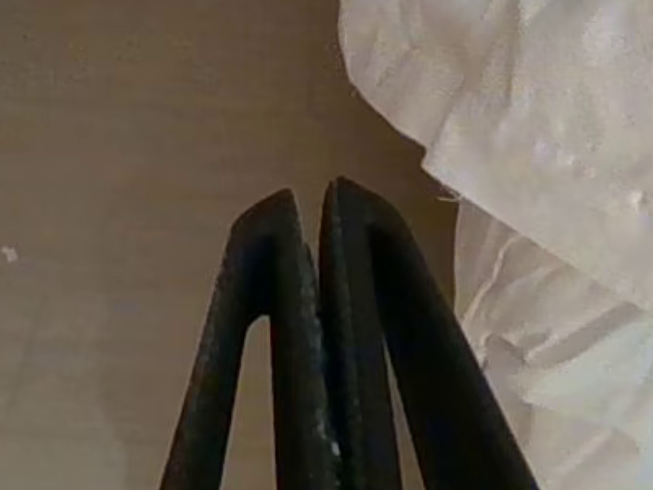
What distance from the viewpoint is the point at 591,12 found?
44.8 cm

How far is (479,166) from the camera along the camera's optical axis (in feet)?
1.653

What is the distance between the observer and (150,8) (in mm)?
1601

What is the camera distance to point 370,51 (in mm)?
698

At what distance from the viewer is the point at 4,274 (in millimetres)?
1179

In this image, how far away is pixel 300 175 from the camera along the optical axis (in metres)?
1.333

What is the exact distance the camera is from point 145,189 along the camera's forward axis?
1299 mm

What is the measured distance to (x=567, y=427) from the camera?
0.473 metres

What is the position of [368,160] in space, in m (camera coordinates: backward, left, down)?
(-1.355, -0.050, -0.106)

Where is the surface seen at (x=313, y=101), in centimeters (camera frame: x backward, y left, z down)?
(-144.5, 2.1, -19.3)

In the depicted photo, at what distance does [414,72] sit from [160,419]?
0.530m

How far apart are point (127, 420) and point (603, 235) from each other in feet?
2.280

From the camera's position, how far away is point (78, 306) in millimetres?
1151

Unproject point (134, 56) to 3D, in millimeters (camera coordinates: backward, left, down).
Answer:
(-1505, 278, -270)

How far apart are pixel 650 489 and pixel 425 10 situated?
0.310 m
